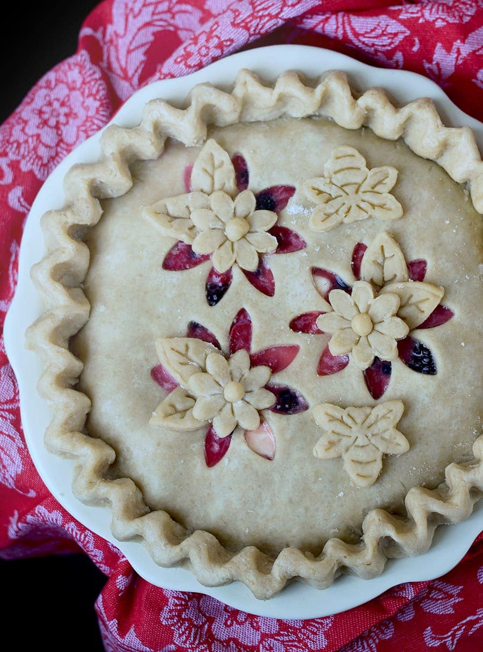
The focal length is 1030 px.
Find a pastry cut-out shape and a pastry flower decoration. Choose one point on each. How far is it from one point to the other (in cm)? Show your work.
Pastry cut-out shape: pixel (224, 223), depth ≈ 48.8 cm
Pastry flower decoration: pixel (375, 314), depth ≈ 47.6 cm
Difference in the image plane ≈ 8.2 cm
Depth difference = 48.8 - 47.6 = 1.2 cm
Straight-line distance = √(difference in the image plane² + depth difference²) = √(8.2² + 1.2²) = 8.3 cm
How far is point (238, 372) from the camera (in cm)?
47.9
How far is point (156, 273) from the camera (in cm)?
49.1
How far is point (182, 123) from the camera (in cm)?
48.9
